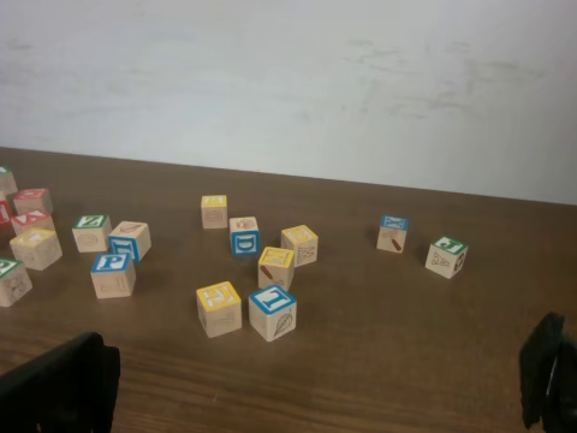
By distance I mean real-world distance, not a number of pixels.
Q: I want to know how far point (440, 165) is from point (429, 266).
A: As the crow flies, point (440, 165) to point (429, 266) is 24.2 centimeters.
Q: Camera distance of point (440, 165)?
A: The camera is separated from point (440, 165) by 61.6 centimeters.
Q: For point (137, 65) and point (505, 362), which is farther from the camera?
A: Comparing point (505, 362) and point (137, 65), the more distant object is point (137, 65).
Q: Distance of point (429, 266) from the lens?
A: By my estimate, point (429, 266) is 43.5 centimeters from the camera.
